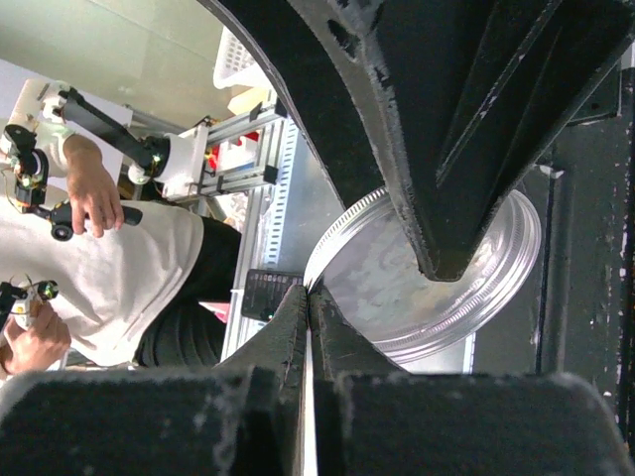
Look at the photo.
What's the range from the camera to point (634, 251)?
(A) 34.5 cm
(B) 22.9 cm
Answer: A
What's the range from the camera to point (433, 191)?
(A) 10.6 cm
(B) 21.5 cm
Answer: A
What's the range from the camera to point (411, 310)?
(A) 8.8 cm
(B) 16.4 cm
Answer: B
What's the range from the camera to point (461, 99)?
(A) 9.8 cm
(B) 3.9 cm
(C) 6.2 cm
(D) 2.5 cm
Answer: A
